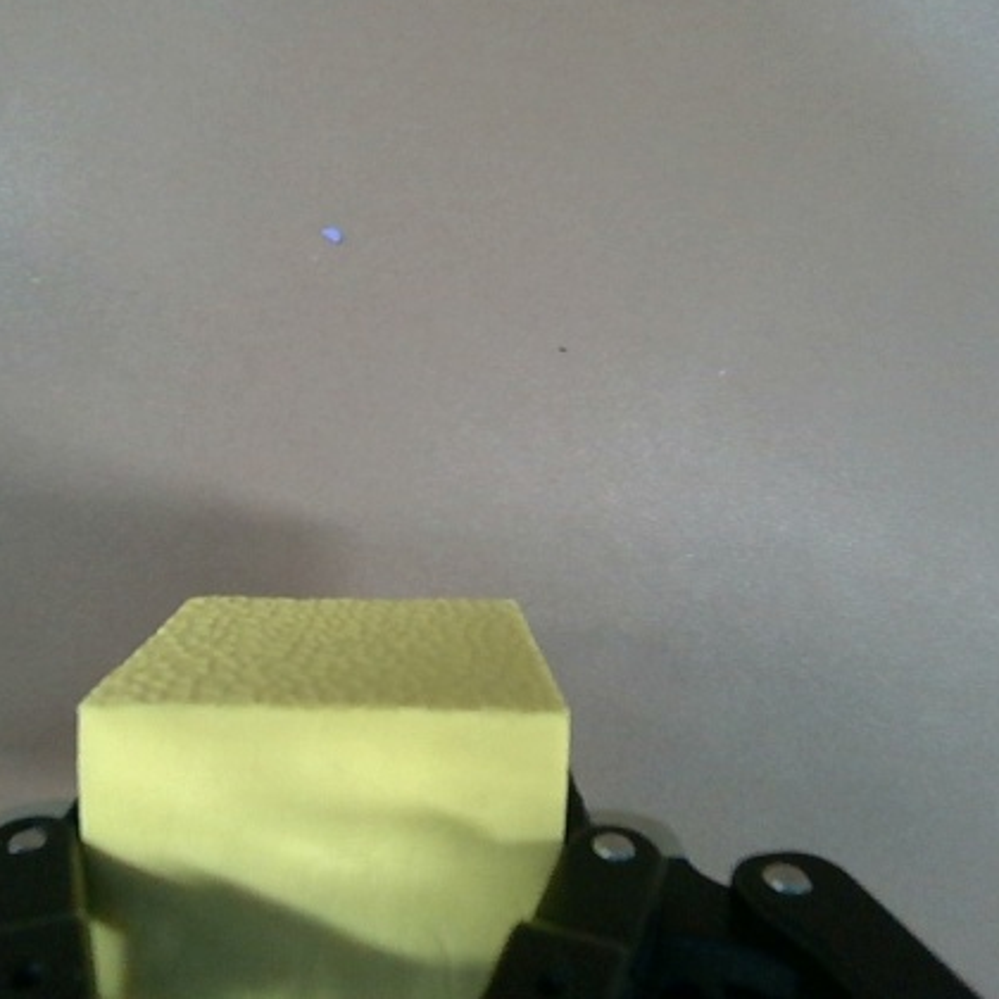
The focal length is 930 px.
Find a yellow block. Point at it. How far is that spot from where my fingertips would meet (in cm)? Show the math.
Where the fingertips would meet: pixel (344, 786), depth ≈ 16.4 cm
Yellow block: pixel (324, 783), depth ≈ 11.6 cm
Forward = object depth - fingertip depth = 11.6 - 16.4 = -4.8 cm
Right of the fingertips ≈ 0.1 cm
Down from the fingertips ≈ -1.9 cm
Total distance = sqrt(forward^2 + right^2 + down^2) = sqrt((-4.8)^2 + 0.1^2 + (-1.9)^2) = 5.2 cm
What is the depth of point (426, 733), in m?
0.116
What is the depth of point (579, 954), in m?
0.088
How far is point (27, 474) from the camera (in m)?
0.224
